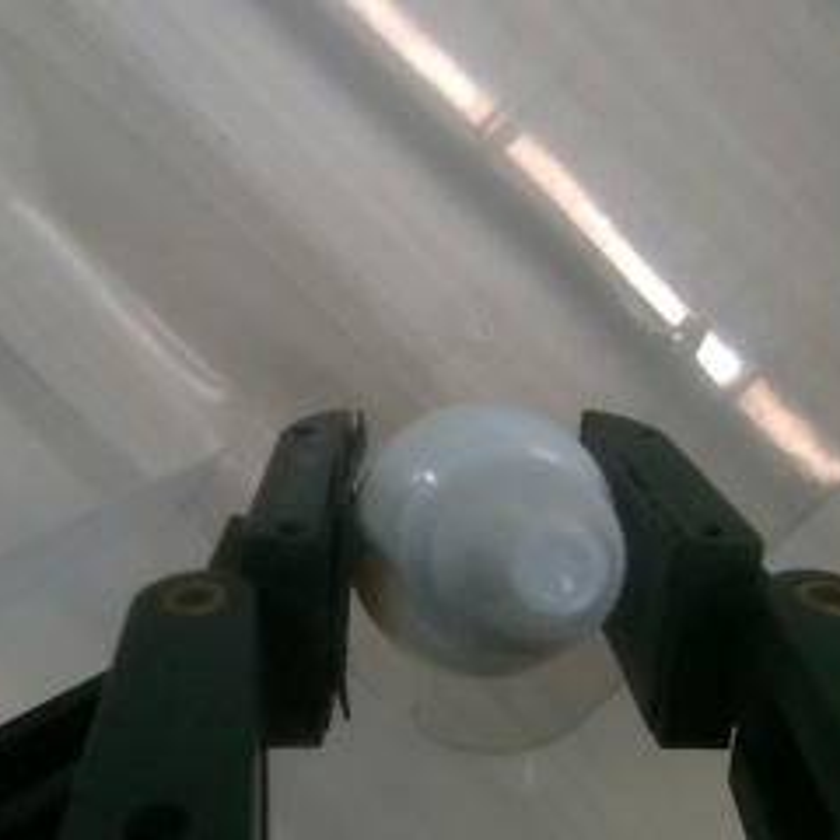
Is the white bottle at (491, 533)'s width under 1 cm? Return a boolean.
False
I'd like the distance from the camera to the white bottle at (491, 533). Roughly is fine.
The camera is 3 in from the white bottle at (491, 533).
